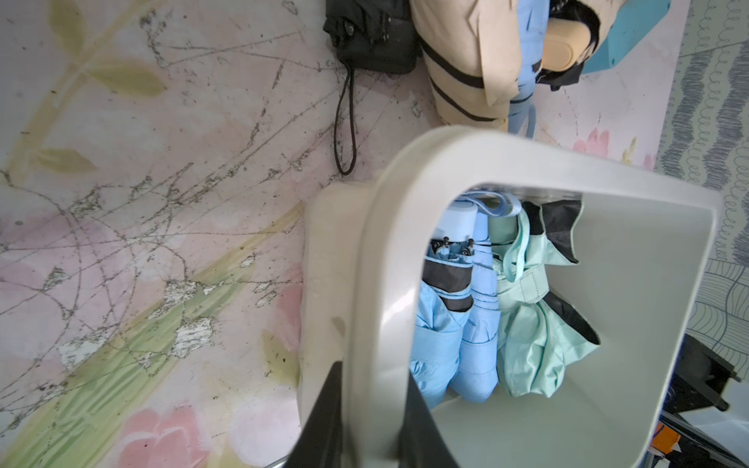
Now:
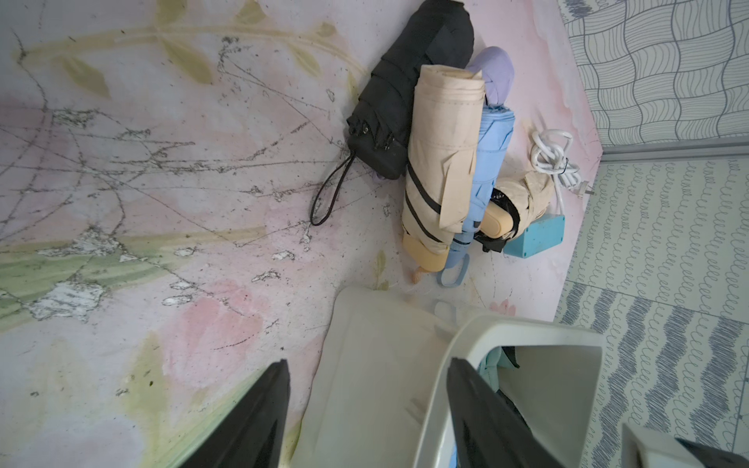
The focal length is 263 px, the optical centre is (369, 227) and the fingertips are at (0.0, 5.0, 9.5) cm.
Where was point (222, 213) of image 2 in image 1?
[257, 212]
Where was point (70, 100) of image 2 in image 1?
[71, 191]
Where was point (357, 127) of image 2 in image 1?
[339, 33]
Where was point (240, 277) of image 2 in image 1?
[304, 256]
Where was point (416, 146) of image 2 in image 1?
[424, 12]
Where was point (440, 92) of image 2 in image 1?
out of view
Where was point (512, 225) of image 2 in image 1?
[588, 38]
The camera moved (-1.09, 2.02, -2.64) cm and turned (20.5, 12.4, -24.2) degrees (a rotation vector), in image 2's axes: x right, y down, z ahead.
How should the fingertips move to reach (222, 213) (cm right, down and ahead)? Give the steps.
In image 1: (257, 212)
Lens distortion: small
Corrected for the turn = (257, 212) rotated by (-20.5, -12.4, 24.2) degrees = (179, 245)
Shift in x = 179 - 222 = -43 px
Pixels from centre = 179 - 369 = -190 px
Depth = (focal length · move right - pixels from centre · move ahead) / shift = (263 · (-1.09) - (-190) · (-2.64)) / (-43) = (-286.67 - 501.6) / (-43) = -788.27 / (-43) = 18.3 cm
Right of the camera = (x - centre x) · depth / focal length = (222 - 369) · 18.3 / 263 = -10.2 cm
Down from the camera = (y - centre y) · depth / focal length = (213 - 227) · 18.3 / 263 = -1.0 cm
Offset = (right, down, depth) - fingertips = (-10.2, -1.0, 18.3) - (0.0, 5.0, 9.5) = (-10.2, -6.0, 8.8) cm
Would closing now pinch that exact spot? no
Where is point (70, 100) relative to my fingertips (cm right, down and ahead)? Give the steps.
In image 1: (71, 191)
Lens distortion: small
Corrected for the turn = (71, 191) rotated by (-20.5, -12.4, 24.2) degrees = (-28, 125)
Shift in x = -28 - 70 = -98 px
Pixels from centre = -28 - 369 = -397 px
Depth = (focal length · move right - pixels from centre · move ahead) / shift = (263 · (-1.09) - (-397) · (-2.64)) / (-98) = (-286.67 - 1048.08) / (-98) = -1334.75 / (-98) = 13.6 cm
Right of the camera ≈ -15.5 cm
Down from the camera ≈ -6.2 cm
Offset = (right, down, depth) - fingertips = (-15.5, -6.2, 13.6) - (0.0, 5.0, 9.5) = (-15.5, -11.2, 4.1) cm
Would closing now pinch that exact spot? no
